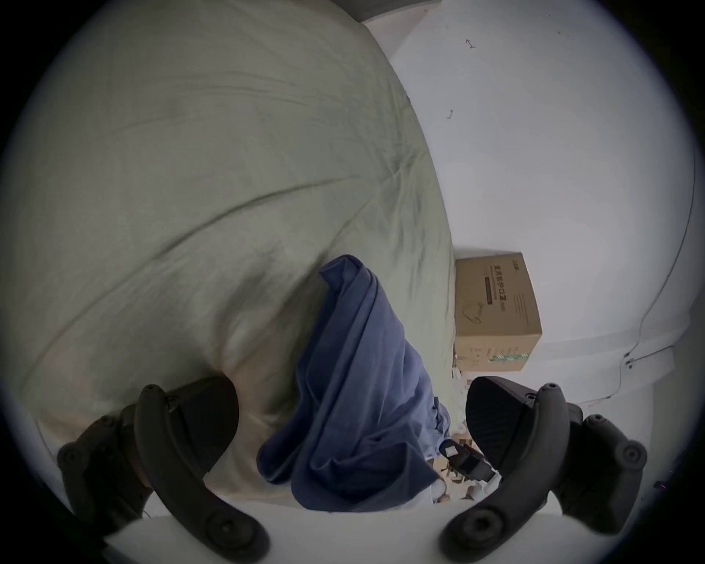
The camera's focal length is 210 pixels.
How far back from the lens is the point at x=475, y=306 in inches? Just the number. 41.0
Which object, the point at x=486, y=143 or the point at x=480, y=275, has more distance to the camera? point at x=480, y=275
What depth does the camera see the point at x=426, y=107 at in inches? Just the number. 27.7
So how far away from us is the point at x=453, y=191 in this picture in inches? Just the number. 39.2
